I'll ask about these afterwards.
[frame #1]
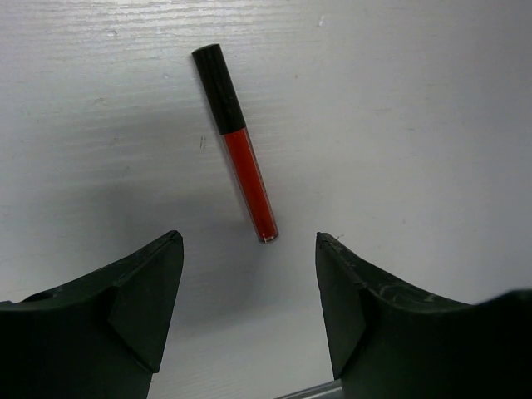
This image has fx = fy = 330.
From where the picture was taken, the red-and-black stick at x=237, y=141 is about 0.16 m away.
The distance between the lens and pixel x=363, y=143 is 0.19 m.
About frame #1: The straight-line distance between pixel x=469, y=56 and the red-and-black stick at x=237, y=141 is 0.14 m.
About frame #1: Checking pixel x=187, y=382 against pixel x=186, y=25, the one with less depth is pixel x=186, y=25.
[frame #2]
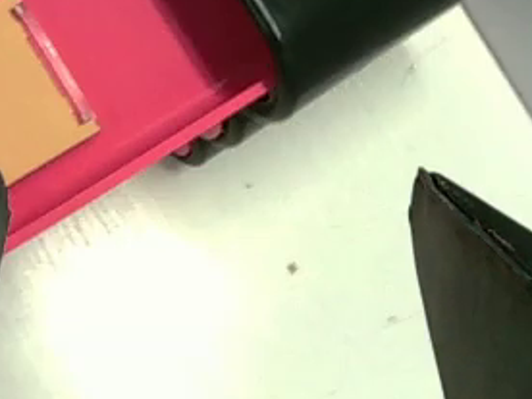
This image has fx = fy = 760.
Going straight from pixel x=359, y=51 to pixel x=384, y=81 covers 0.21 m.
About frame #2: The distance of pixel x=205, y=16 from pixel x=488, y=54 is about 0.30 m.
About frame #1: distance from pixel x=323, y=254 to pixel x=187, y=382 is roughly 0.15 m
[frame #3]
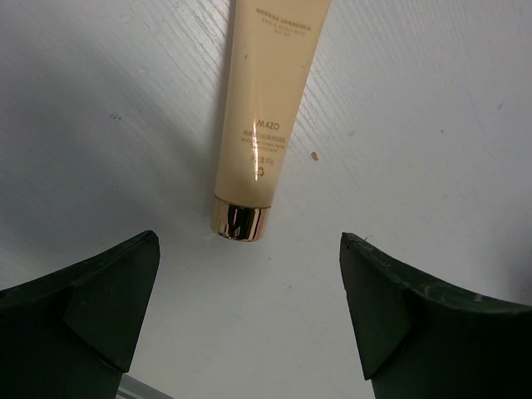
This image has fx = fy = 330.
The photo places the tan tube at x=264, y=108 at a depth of 0.17 m.
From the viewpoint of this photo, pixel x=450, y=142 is 0.24 m away.
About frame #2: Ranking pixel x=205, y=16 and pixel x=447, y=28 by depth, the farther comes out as pixel x=447, y=28.
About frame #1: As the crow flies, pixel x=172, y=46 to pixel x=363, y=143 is 0.11 m.
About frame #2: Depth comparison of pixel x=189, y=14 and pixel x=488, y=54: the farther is pixel x=488, y=54.
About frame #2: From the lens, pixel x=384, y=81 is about 0.50 m away.
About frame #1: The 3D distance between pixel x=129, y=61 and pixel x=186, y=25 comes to 0.03 m.
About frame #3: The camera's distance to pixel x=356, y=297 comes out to 0.12 m.
